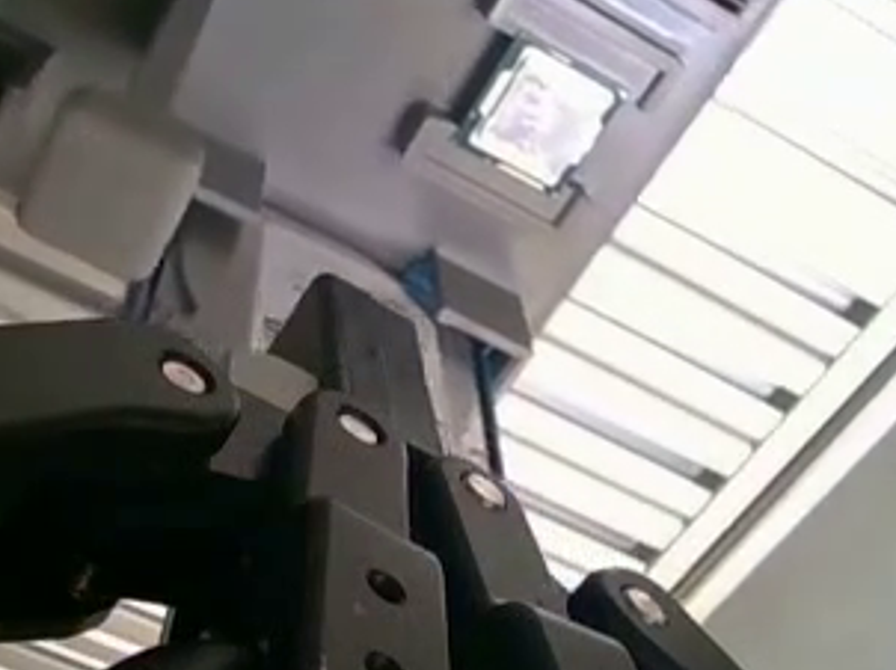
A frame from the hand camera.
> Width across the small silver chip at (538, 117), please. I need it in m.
0.036 m.
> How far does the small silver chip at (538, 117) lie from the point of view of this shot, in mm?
334 mm.
